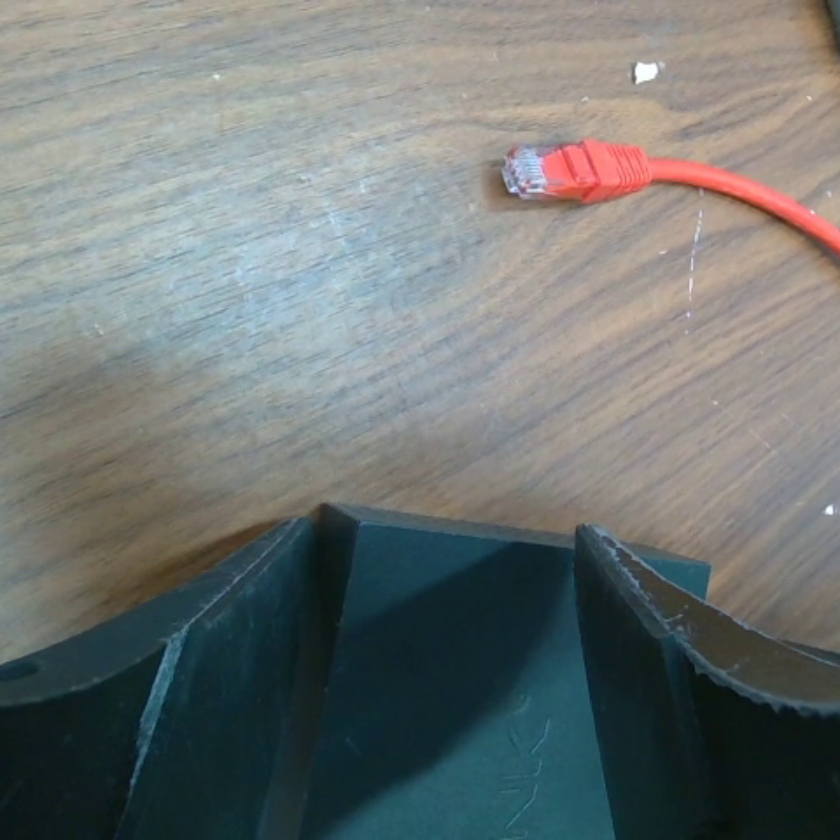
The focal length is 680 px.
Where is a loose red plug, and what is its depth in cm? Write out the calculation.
Pixel: (566, 170)
Opposite edges: (577, 144), (577, 200)
Apparent size = 200 - 144 = 56 px
Actual size ≈ 1.4 cm
Distance = focal length · actual size / apparent size = 680 · 1.4 / 56 = 17.0 cm
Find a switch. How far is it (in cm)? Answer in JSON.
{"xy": [452, 683], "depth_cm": 14.3}
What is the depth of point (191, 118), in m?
0.136
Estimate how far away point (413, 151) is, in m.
0.159
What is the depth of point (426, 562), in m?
0.139
